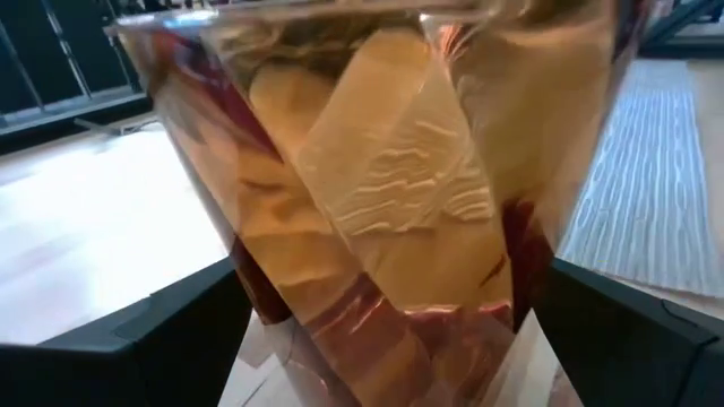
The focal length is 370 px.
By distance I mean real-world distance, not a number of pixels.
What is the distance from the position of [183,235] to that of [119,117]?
0.330 meters

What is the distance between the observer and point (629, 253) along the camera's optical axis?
0.170m

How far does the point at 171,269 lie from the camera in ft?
0.697

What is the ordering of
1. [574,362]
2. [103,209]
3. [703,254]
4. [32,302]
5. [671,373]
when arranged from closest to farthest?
[671,373], [574,362], [703,254], [32,302], [103,209]

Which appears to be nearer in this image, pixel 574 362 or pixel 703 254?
pixel 574 362

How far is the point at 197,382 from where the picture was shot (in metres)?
0.075

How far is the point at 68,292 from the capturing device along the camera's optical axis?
0.662 ft

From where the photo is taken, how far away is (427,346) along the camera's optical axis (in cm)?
8.1

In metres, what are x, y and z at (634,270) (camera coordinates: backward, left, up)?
(-0.161, -0.119, -0.028)

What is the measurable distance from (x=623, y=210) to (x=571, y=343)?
5.95 inches

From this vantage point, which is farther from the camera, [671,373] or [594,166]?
[594,166]

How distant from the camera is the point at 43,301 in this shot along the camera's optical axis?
19.7 centimetres

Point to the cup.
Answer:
(385, 192)

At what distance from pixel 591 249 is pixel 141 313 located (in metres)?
0.185

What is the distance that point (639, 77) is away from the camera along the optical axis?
44.5 centimetres

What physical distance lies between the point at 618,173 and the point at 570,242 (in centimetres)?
9.6

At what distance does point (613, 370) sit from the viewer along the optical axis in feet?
0.244

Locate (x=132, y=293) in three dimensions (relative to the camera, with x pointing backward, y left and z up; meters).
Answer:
(-0.197, 0.126, -0.047)
